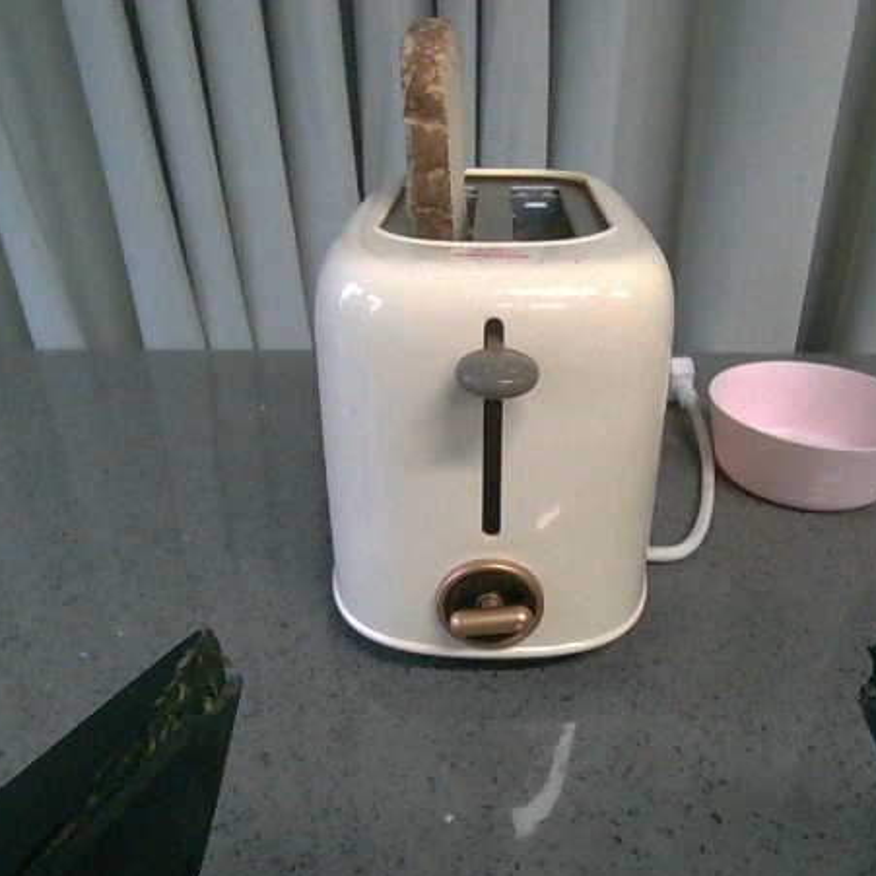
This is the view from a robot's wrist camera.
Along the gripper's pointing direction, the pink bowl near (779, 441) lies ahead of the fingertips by 274 millimeters.
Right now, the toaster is 131 millimeters from the gripper tips.
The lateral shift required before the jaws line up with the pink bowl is 152 millimeters right.
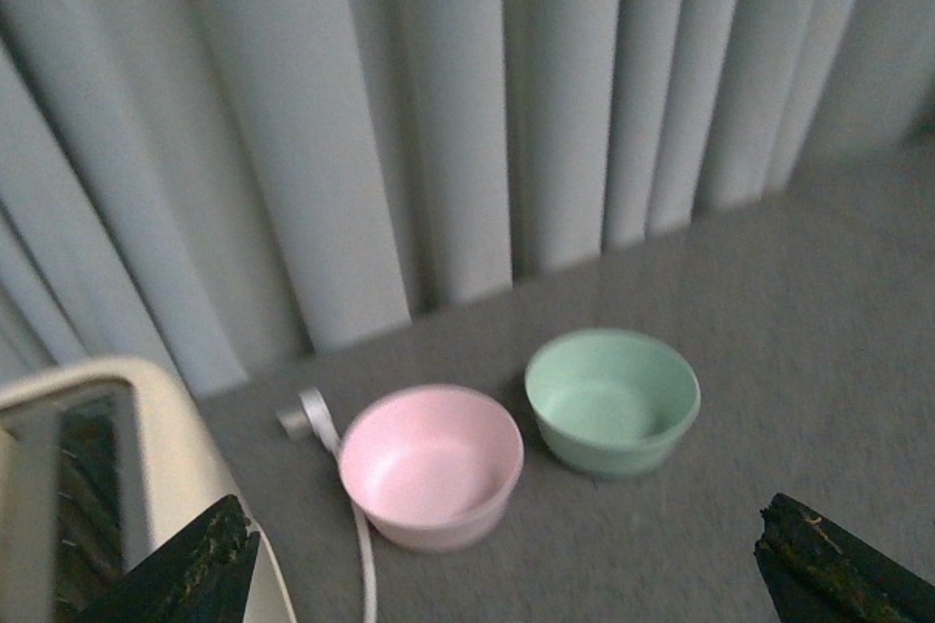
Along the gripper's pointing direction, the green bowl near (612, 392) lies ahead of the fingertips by 336 millimeters.
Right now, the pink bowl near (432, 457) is 350 millimeters from the gripper tips.
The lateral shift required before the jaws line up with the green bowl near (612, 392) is 129 millimeters right.
